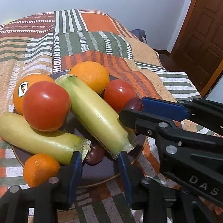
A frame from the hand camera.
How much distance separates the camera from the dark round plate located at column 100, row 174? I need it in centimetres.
It's roughly 13.0 cm from the lens.
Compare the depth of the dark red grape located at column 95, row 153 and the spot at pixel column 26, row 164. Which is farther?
I'd go with the dark red grape located at column 95, row 153.
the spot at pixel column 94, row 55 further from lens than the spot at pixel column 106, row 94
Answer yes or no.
yes
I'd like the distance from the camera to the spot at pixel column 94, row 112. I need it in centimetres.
Somewhere near 13.6 cm.
